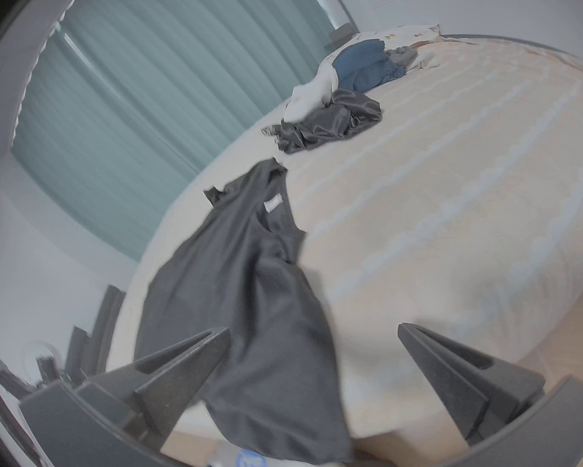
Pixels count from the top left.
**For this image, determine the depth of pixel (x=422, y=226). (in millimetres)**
132 millimetres

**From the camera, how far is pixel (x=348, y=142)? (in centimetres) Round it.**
28 centimetres

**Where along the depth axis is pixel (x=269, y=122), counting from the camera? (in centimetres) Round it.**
81 centimetres

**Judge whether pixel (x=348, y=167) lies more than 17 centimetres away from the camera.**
Yes

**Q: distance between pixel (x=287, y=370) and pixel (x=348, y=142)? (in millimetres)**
318 millimetres

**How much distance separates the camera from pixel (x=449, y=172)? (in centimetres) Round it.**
14 centimetres

